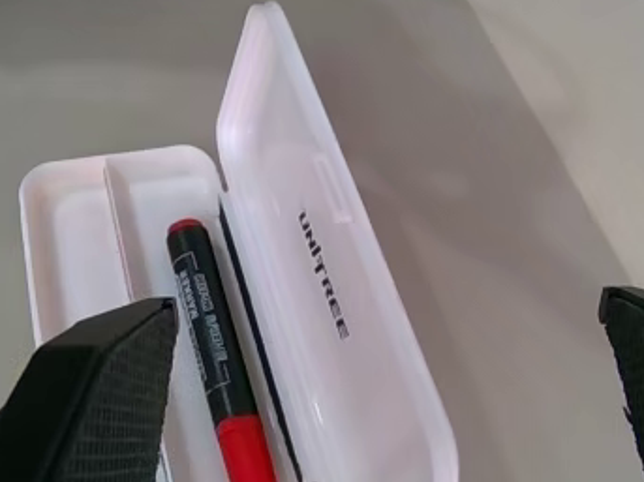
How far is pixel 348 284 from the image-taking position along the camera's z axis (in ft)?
0.803

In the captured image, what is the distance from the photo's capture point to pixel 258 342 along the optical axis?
0.304m

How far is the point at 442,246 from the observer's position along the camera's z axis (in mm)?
367

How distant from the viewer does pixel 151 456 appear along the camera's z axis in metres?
0.091

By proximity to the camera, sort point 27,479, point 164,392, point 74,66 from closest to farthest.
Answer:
1. point 27,479
2. point 164,392
3. point 74,66

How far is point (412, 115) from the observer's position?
417 mm

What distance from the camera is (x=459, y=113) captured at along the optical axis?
16.66 inches

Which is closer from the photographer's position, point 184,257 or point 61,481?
point 61,481

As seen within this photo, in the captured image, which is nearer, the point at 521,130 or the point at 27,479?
the point at 27,479

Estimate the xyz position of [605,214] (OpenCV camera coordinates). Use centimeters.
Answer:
(15.3, -1.4, 39.8)

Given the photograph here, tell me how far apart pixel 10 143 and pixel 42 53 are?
63 mm

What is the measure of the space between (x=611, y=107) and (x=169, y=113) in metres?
0.261

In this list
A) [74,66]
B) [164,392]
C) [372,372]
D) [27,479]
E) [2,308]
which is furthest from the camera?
[74,66]

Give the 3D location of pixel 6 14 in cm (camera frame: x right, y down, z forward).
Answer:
(-17.0, -12.3, 40.3)

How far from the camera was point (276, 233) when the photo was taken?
0.990 feet

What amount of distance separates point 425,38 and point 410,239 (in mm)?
154

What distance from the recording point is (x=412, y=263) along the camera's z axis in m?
0.359

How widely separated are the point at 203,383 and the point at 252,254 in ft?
0.195

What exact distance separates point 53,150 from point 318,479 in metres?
0.202

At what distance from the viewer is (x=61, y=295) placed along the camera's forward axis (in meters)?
0.306

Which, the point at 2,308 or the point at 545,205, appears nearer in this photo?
the point at 2,308

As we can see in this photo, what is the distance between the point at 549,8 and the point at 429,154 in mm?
171

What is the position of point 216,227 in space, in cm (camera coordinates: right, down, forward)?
(-4.7, -0.6, 33.4)
